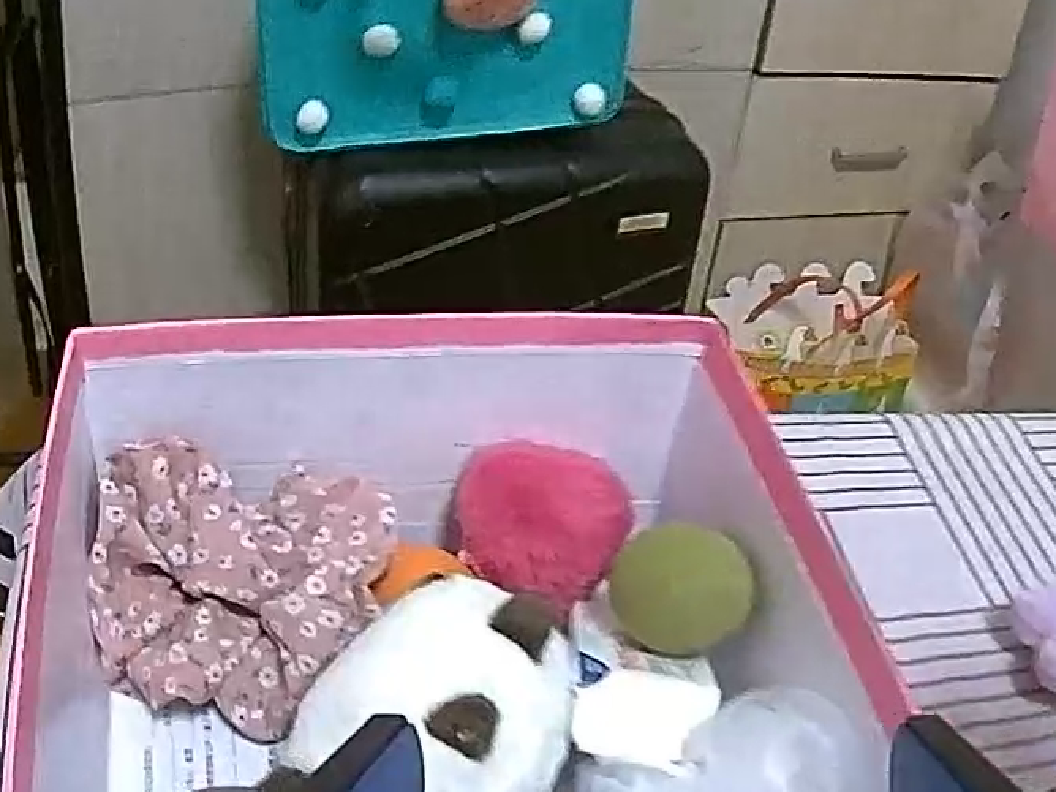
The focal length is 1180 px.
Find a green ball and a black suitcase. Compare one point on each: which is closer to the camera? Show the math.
Green ball: pixel (683, 584), depth ~ 34.3 cm
Black suitcase: pixel (498, 217), depth ~ 93.8 cm
Comparison: 34.3 < 93.8
Closer: green ball
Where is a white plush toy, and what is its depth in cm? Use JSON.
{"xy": [459, 715], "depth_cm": 29.3}
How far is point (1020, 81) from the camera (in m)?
1.31
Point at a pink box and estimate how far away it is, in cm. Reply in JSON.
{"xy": [830, 580], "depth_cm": 30.5}
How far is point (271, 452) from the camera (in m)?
0.36
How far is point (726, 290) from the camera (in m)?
1.40
